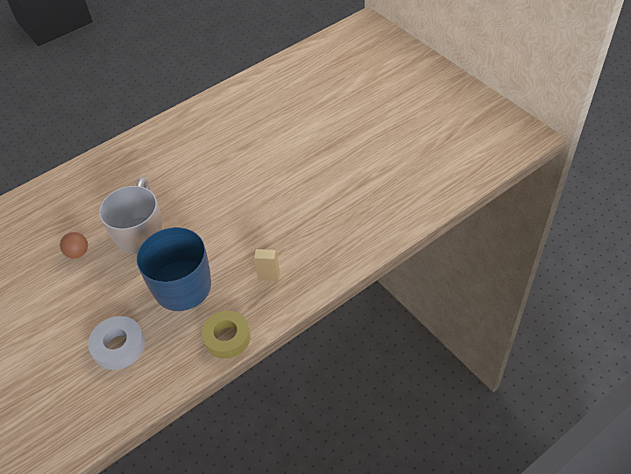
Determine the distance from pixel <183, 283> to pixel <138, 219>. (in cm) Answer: 21 cm
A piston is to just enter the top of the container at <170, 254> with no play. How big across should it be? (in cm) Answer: 9 cm
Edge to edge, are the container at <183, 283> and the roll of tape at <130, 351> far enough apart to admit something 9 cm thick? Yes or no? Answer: no
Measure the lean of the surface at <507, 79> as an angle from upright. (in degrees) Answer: 0°
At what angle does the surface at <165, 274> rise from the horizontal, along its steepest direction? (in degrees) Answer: 1°
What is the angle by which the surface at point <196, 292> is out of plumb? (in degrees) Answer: 4°
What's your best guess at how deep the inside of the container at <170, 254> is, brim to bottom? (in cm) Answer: 7 cm
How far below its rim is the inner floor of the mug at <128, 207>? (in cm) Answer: 6 cm
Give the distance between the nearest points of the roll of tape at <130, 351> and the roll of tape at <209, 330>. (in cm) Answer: 8 cm
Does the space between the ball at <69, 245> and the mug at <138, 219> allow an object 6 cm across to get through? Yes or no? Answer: no
